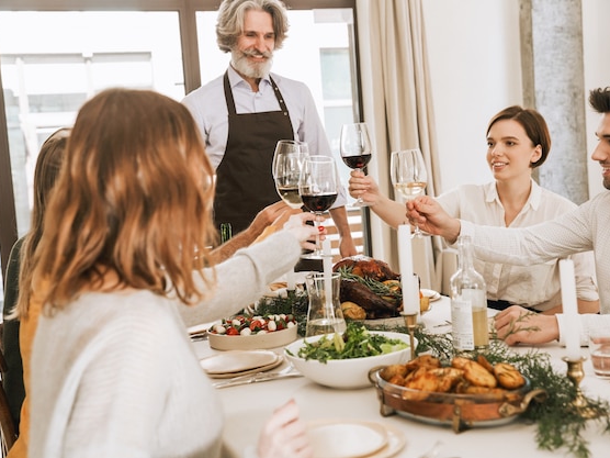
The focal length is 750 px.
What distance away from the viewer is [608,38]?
4.46m

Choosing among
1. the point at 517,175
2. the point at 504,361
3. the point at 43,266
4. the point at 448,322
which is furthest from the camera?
the point at 517,175

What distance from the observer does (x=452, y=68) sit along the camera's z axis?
4456 millimetres

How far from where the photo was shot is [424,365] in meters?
1.25

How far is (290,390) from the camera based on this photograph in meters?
1.47

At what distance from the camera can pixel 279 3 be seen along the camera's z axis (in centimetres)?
326

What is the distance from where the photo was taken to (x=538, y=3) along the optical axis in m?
4.40

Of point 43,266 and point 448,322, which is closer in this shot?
point 43,266

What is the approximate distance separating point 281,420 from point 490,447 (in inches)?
12.2

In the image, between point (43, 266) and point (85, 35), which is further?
point (85, 35)

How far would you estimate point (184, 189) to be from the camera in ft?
3.30

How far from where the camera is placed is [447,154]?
14.8ft

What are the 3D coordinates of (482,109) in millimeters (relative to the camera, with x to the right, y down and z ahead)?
(1075, -725, 4537)

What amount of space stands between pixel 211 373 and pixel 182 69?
2.84 m

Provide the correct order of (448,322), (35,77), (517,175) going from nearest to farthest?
(448,322), (517,175), (35,77)

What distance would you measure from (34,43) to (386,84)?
1.90 meters

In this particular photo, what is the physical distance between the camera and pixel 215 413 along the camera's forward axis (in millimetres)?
1081

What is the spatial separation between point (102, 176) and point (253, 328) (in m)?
1.00

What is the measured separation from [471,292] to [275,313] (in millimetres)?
759

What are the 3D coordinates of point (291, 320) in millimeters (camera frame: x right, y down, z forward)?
(-36, 236, 1943)

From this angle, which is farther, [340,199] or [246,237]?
[340,199]

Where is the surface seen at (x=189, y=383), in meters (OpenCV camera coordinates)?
(-0.16, 0.21, 1.01)

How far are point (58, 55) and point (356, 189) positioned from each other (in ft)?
7.19
